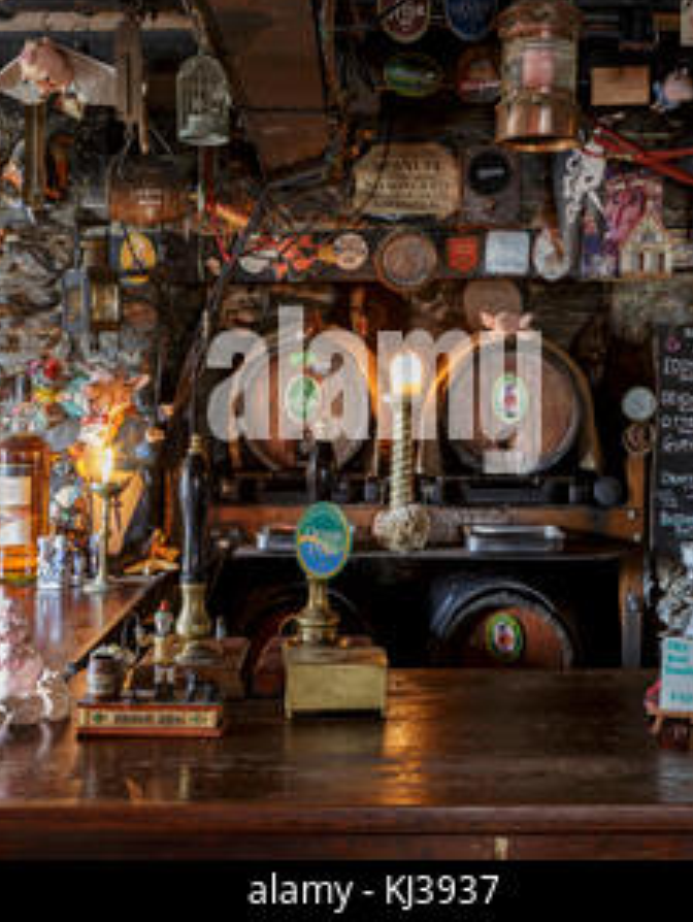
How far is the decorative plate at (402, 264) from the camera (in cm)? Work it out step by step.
Edge pixels: (406, 227), (406, 293)
Actual size ≈ 30.6 cm
Size in pixels = 293 - 227 = 66 px
Focal length ≈ 1070 px
Depth = focal length * actual size / size in pixels = 1070 * 30.6 / 66 = 496.1 cm
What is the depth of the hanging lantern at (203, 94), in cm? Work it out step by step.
Edge pixels: (203, 53), (203, 147)
Actual size ≈ 25.5 cm
Size in pixels = 147 - 53 = 94 px
Depth = focal length * actual size / size in pixels = 1070 * 25.5 / 94 = 290.3 cm
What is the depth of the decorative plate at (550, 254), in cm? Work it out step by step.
Edge pixels: (552, 229), (552, 281)
Actual size ≈ 23.8 cm
Size in pixels = 281 - 229 = 52 px
Depth = focal length * actual size / size in pixels = 1070 * 23.8 / 52 = 489.7 cm
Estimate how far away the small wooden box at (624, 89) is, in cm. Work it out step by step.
Edge pixels: (589, 87), (651, 87)
Actual size ≈ 25.7 cm
Size in pixels = 651 - 589 = 62 px
Depth = focal length * actual size / size in pixels = 1070 * 25.7 / 62 = 443.5 cm
